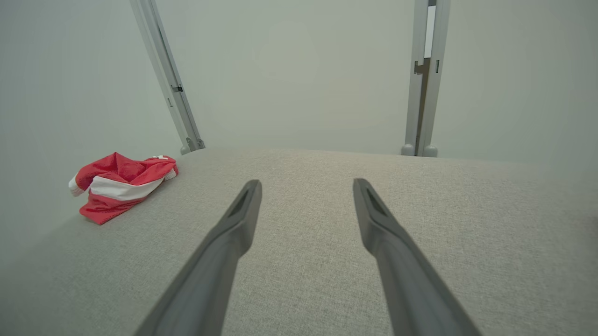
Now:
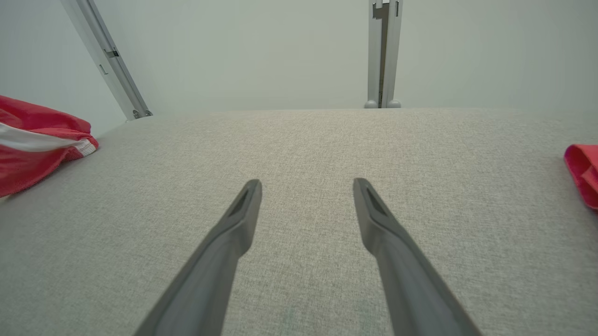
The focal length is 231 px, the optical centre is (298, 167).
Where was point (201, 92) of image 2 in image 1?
[249, 126]
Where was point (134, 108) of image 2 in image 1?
[188, 136]
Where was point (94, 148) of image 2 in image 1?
[175, 174]
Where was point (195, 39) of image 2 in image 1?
[250, 82]
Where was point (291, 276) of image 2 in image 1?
[369, 302]
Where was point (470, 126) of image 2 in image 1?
[513, 183]
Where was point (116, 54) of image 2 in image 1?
[180, 89]
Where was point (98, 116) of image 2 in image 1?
[160, 141]
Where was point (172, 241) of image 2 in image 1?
[262, 262]
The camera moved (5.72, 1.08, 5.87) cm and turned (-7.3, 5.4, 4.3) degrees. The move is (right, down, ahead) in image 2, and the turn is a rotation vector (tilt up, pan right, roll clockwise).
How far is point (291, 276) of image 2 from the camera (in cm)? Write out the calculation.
Same point in image 1: (369, 302)
Lens distortion: small
Corrected for the turn = (369, 302) rotated by (7.3, -5.4, -4.3) degrees = (350, 258)
Disparity in x = 350 - 291 = 59 px
Pixels from centre = 350 - 298 = 52 px
Depth = (focal length * move right - pixels from centre * move ahead) / disparity = (231 * 5.72 - 52 * 5.87) / 59 = (1321.32 - 305.24) / 59 = 1016.08 / 59 = 17.2 cm
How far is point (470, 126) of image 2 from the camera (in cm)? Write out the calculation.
Same point in image 1: (513, 183)
Lens distortion: too large to triangulate
Depth by eye ≈ 29.5 cm
